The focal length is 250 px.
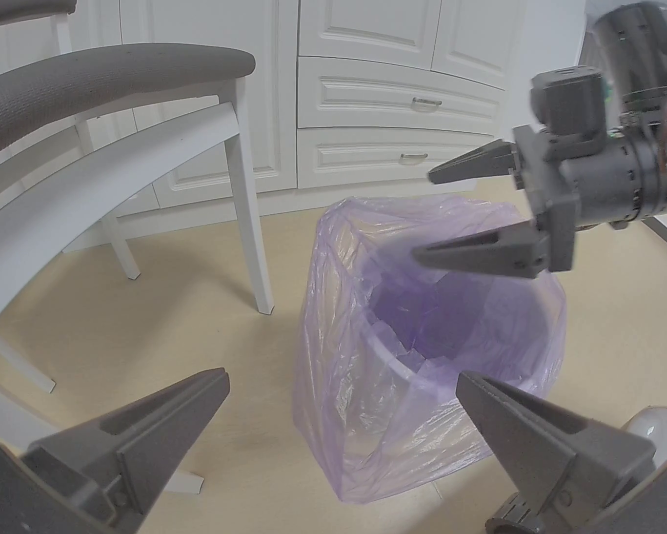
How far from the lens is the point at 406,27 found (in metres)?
0.484

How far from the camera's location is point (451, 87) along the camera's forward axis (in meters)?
0.638

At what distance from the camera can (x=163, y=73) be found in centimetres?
11.6

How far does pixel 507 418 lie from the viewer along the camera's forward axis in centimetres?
5.7

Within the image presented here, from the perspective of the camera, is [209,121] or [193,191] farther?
[193,191]

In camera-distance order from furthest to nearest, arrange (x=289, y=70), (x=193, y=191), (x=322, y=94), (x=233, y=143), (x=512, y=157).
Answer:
(x=193, y=191), (x=322, y=94), (x=289, y=70), (x=233, y=143), (x=512, y=157)

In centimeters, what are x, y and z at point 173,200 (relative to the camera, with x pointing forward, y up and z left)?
(61.4, 17.8, 44.3)

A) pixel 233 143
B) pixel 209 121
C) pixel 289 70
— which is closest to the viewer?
pixel 209 121

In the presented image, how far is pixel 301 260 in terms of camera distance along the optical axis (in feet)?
2.059

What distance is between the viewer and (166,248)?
62.6 cm

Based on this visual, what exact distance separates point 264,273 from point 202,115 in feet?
0.929

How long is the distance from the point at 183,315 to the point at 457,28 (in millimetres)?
1056

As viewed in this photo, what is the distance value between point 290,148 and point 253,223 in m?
0.382

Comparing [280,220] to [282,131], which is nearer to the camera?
[282,131]

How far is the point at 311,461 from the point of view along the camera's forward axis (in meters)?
0.316

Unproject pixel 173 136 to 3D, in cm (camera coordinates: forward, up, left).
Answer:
(17.1, 10.5, 13.2)

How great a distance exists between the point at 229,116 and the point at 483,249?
0.278 metres

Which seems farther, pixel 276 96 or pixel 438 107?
pixel 438 107

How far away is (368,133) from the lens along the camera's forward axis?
0.678m

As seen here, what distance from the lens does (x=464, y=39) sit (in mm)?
537

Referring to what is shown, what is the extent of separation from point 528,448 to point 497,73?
1.073 metres

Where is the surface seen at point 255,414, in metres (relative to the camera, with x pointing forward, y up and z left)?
(0.360, -0.233, 0.122)

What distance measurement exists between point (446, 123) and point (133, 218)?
40.23 inches
